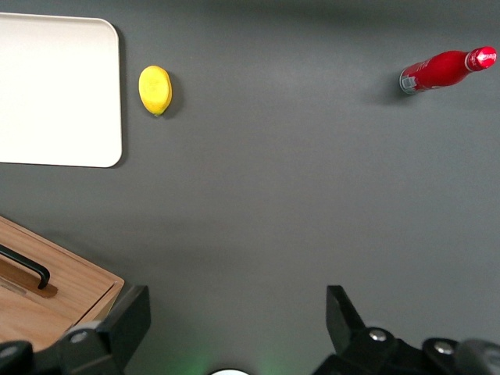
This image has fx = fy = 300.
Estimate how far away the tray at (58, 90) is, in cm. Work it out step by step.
Physical span ≈ 27.4 cm
Opposite edges: (61, 16), (61, 165)
Span in pixels = 165 - 16 = 149 px
Distance from the camera = focal length * physical span / span in pixels = 300 * 27.4 / 149 = 55.2 cm
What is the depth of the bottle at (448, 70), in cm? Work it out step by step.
Physical span ≈ 5.1 cm
Opposite edges: (442, 53), (454, 84)
Span in pixels = sqrt((454 - 442)^2 + (84 - 53)^2) = 33 px
Distance from the camera = focal length * physical span / span in pixels = 300 * 5.1 / 33 = 46.4 cm
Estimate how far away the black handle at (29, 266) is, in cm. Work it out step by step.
Physical span ≈ 8.9 cm
Opposite edges: (8, 247), (47, 283)
Span in pixels = sqrt((47 - 8)^2 + (283 - 247)^2) = 53 px
Distance from the camera = focal length * physical span / span in pixels = 300 * 8.9 / 53 = 50.4 cm
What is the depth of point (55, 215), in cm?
61.5
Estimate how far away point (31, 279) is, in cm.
50.9
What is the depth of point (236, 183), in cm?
60.8
